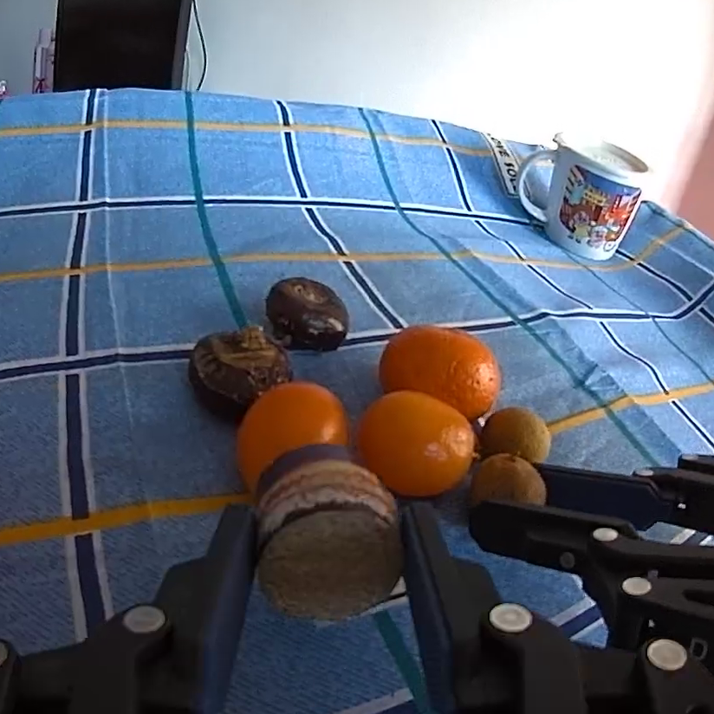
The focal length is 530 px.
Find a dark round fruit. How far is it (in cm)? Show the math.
Location: (306, 314)
Opposite edges: (266, 307), (348, 320)
Size in pixels = sqrt((348 - 266)^2 + (320 - 307)^2) = 83 px
True size: about 3.6 cm
Depth = focal length * true size / size in pixels = 530 * 3.6 / 83 = 23.0 cm
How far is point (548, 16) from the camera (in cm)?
89.0
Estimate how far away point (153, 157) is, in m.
0.336
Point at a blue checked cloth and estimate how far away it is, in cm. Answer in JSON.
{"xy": [65, 239], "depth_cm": 27.4}
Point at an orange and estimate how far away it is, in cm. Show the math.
Location: (417, 443)
Opposite edges: (374, 403), (459, 483)
Size in pixels = sqrt((459 - 374)^2 + (483 - 403)^2) = 117 px
True size: about 3.9 cm
Depth = focal length * true size / size in pixels = 530 * 3.9 / 117 = 17.7 cm
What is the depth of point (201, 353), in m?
0.193
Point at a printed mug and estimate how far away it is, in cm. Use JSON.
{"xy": [594, 181], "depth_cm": 38.4}
